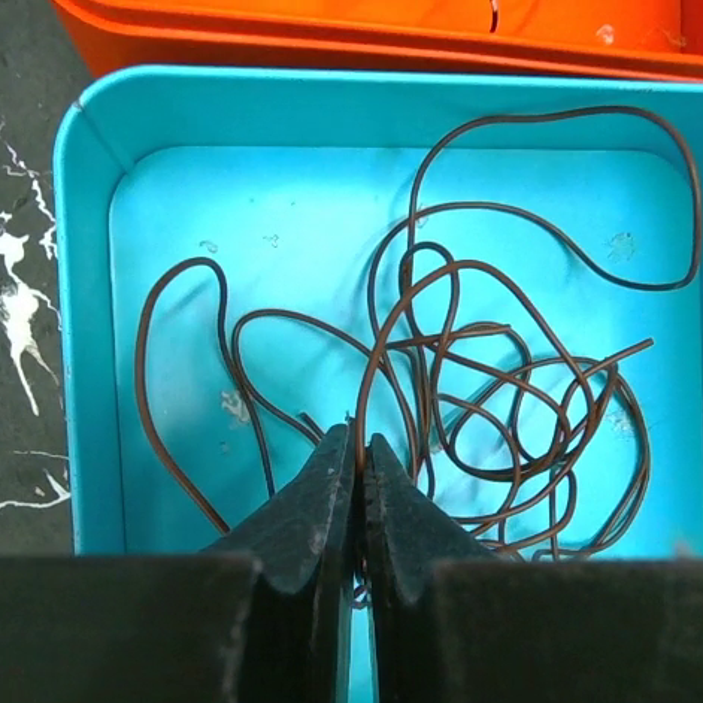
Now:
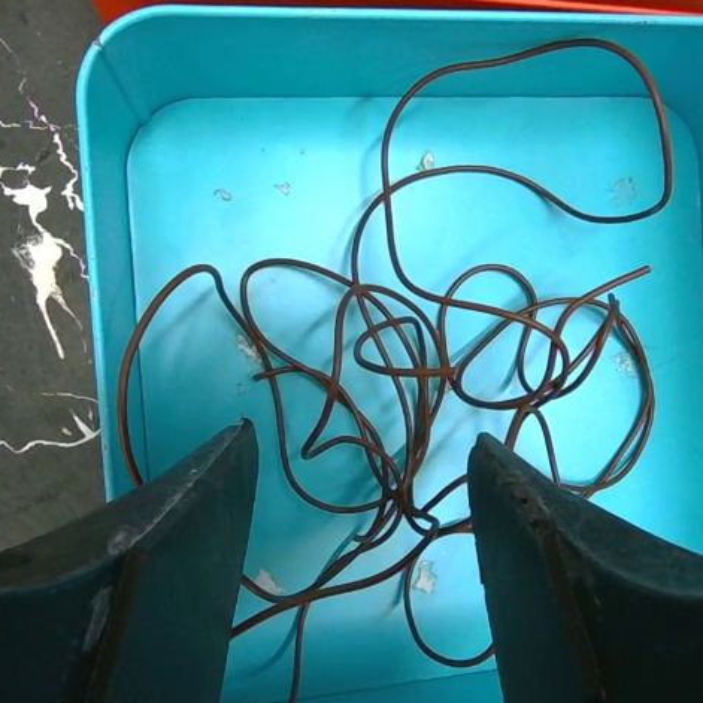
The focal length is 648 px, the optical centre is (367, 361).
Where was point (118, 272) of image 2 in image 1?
[96, 329]
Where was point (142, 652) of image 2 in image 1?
on the gripper
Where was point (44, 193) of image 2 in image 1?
[20, 242]
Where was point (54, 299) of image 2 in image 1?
[29, 353]
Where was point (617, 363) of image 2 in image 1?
[612, 422]
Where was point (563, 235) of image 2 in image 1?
[561, 291]
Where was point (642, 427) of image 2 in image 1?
[637, 489]
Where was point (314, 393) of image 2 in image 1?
[301, 453]
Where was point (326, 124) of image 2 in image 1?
[318, 175]
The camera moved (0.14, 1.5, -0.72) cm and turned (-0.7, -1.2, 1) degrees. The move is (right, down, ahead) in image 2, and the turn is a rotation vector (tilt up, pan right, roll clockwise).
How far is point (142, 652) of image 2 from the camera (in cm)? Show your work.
In image 1: it moves with the camera, so can't triangulate
Depth by eye: about 7.5 cm
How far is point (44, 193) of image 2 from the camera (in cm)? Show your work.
In image 1: (20, 242)
Lens distortion: small
With the camera's turn undone = (20, 242) rotated by (0.7, 1.2, -1) degrees = (34, 241)
Parallax in y = 241 - 193 = 48 px
Pixels from centre = 241 - 361 = -120 px
Depth = (focal length * move down - pixels from centre * move ahead) / parallax = (648 * 1.5 - (-120) * (-0.72)) / 48 = (972 - 86.4) / 48 = 885.6 / 48 = 18.4 cm
